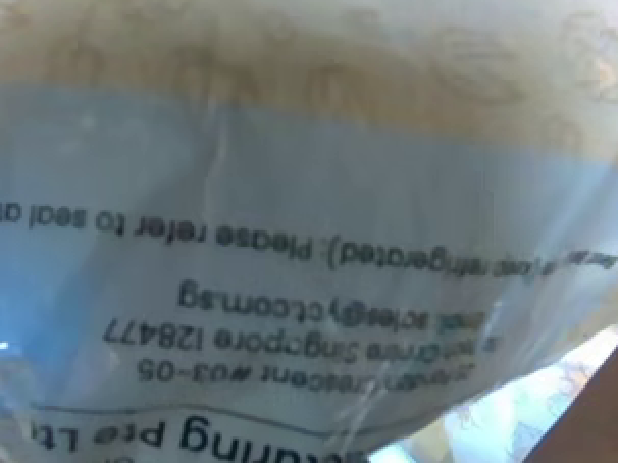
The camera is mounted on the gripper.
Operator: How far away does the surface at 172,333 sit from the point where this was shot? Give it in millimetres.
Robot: about 66 millimetres
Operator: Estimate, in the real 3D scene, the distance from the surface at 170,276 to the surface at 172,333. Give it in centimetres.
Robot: about 0.6 centimetres
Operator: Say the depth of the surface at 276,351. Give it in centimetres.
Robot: about 6.7 centimetres
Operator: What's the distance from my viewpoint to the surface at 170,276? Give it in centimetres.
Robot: about 6.6 centimetres
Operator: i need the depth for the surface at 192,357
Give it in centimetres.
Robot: about 6.6 centimetres
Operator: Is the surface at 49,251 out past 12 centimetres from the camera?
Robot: no
